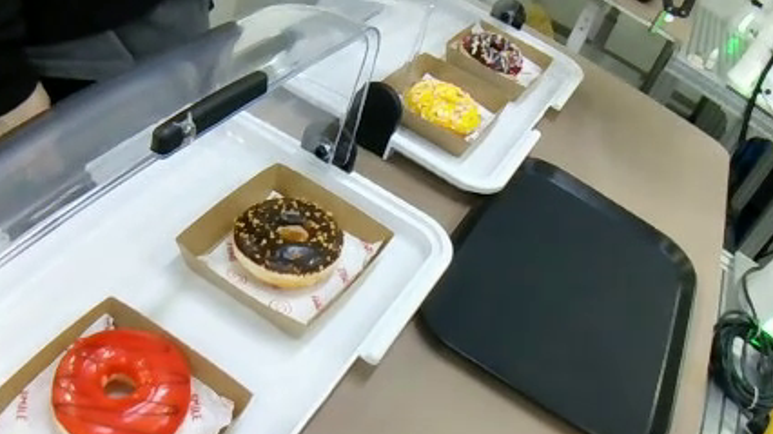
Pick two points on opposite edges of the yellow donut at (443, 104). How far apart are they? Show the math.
Actual size ≈ 9.0 cm
Endpoints: (411, 88), (479, 122)
Size in pixels = √((479 - 411)² + (122 - 88)²) = 76 px
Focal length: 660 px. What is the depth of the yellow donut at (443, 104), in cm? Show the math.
Distance from the camera = focal length · actual size / size in pixels = 660 · 9.0 / 76 = 78.2 cm
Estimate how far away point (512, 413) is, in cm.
52.7
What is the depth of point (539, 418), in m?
0.532
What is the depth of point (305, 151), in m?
0.636
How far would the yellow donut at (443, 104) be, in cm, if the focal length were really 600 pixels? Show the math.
Distance from the camera = focal length · actual size / size in pixels = 600 · 9.0 / 76 = 71.1 cm
